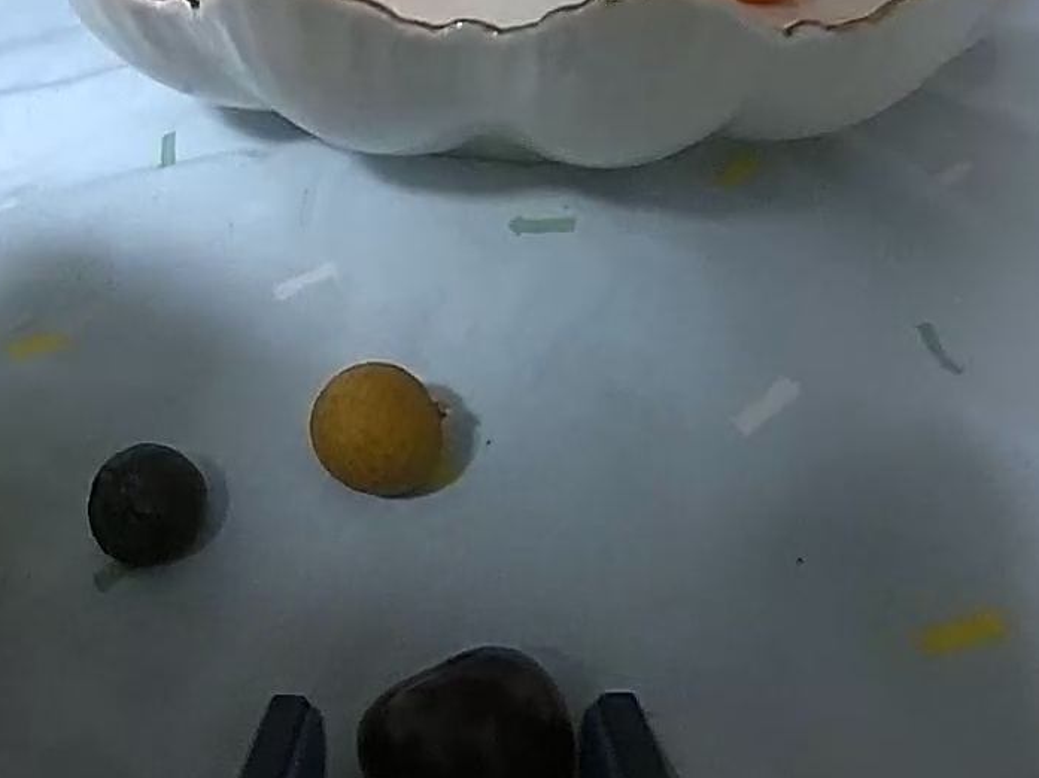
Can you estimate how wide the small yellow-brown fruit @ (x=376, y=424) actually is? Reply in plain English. Roughly 2.3 centimetres.
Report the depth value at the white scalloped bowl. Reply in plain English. The depth is 13.0 centimetres.
